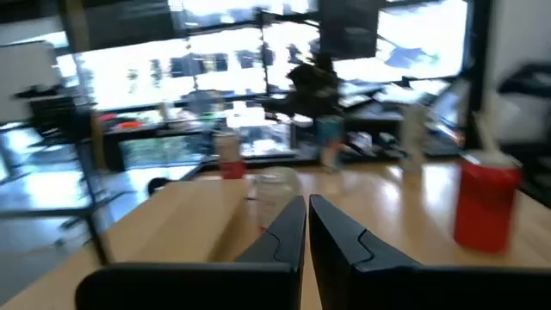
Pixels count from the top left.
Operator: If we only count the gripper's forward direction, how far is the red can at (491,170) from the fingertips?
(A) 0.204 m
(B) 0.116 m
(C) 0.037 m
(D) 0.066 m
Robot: (A)
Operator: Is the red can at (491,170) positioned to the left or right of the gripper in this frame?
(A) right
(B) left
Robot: (A)
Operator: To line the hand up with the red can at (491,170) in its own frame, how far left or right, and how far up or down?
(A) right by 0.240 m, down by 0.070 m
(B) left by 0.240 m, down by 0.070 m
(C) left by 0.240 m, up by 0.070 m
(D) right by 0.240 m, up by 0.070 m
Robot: (A)
